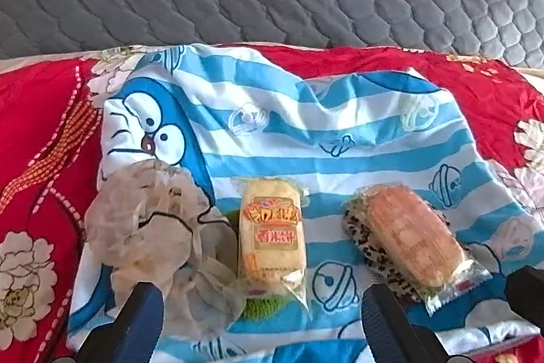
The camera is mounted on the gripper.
Estimate the width of the yellow snack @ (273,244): is it above 20 millimeters? Format: JSON
Answer: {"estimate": true}
If the robot picked up the yellow snack and carried it over to the striped Doraemon cloth @ (221,113), would it move up or down in the image? Format: JSON
Answer: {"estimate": "up"}
